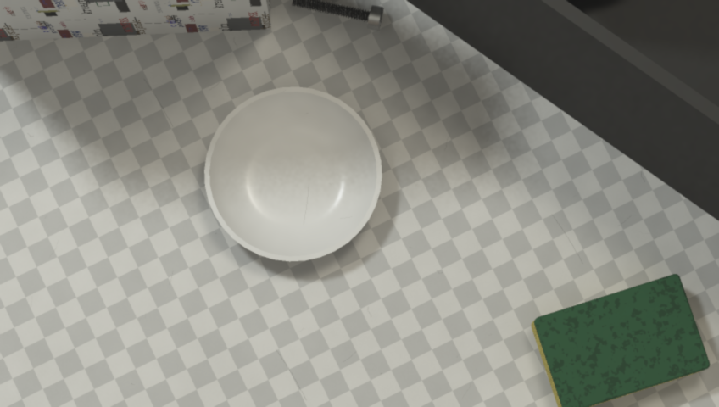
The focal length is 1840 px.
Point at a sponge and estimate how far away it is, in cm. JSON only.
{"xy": [620, 343], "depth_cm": 108.1}
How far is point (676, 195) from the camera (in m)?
1.121
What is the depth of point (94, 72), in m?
1.133
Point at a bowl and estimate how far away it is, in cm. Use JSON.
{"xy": [292, 174], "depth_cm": 111.8}
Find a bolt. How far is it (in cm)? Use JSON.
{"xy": [369, 16], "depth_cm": 112.4}
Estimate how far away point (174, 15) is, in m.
1.097
